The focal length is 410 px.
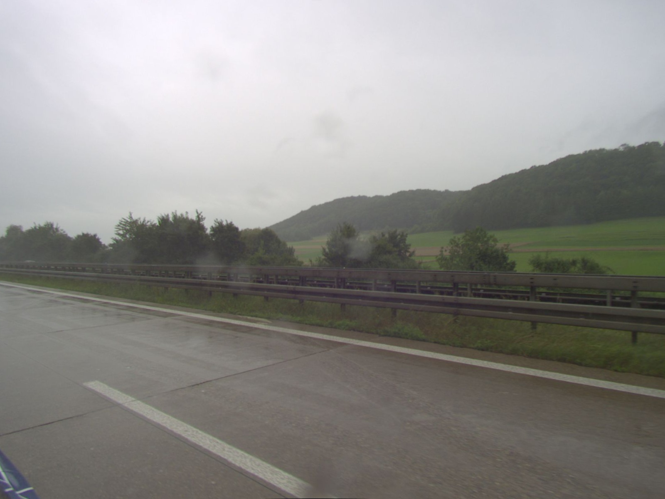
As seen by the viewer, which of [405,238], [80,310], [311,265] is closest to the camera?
[80,310]

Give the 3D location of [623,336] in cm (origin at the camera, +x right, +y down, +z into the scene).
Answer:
(398, 115, 582)

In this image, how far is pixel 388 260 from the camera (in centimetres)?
3748

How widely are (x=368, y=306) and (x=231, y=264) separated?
45.6m

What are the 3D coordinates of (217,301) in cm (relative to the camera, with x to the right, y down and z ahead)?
(-329, 144, 1175)

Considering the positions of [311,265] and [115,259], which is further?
[115,259]

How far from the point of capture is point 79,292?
17681mm

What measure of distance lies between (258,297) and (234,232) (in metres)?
43.8

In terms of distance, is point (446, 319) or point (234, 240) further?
point (234, 240)

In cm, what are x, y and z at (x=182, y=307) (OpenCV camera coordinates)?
(-450, 170, 1229)

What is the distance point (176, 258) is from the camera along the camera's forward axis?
195 feet

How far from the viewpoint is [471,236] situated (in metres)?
60.1

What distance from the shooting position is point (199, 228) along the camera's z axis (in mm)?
55992

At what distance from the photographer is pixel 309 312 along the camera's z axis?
9.86 meters

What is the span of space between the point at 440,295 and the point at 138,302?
32.4 ft

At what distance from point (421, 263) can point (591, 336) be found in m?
29.5

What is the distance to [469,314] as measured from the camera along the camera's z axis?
23.3 ft

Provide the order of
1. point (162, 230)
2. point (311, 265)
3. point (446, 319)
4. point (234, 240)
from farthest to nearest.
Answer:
point (162, 230) > point (234, 240) > point (311, 265) > point (446, 319)

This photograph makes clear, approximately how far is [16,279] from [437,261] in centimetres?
5005

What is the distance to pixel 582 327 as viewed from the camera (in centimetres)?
612

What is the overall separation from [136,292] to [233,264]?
3773 centimetres

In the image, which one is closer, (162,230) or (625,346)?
(625,346)

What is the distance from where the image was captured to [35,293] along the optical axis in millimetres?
18578
